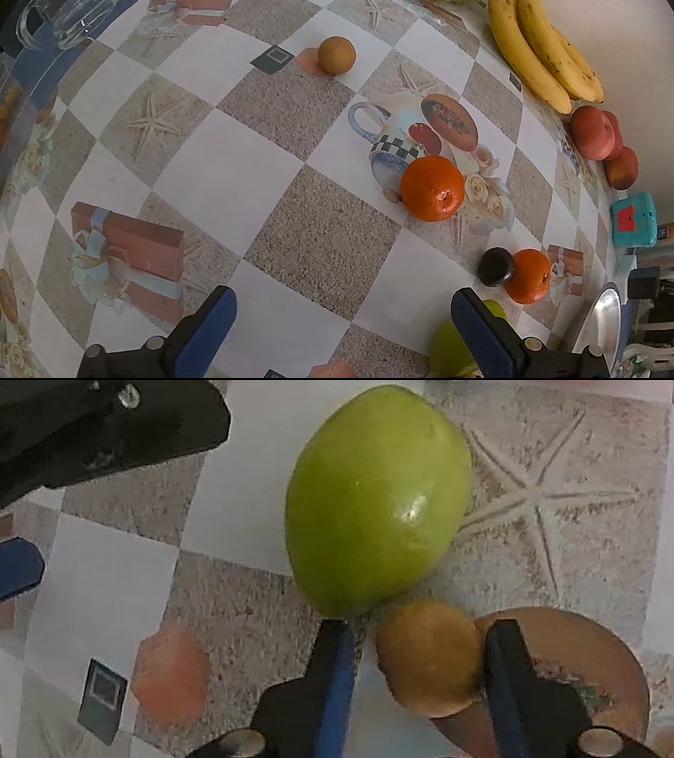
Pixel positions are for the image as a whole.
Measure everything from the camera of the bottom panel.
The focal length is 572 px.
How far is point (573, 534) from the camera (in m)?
0.132
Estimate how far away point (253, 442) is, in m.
0.167
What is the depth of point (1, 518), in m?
0.199
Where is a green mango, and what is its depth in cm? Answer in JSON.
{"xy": [378, 498], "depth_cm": 11.5}
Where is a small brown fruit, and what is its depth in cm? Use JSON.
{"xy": [426, 655], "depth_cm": 10.9}
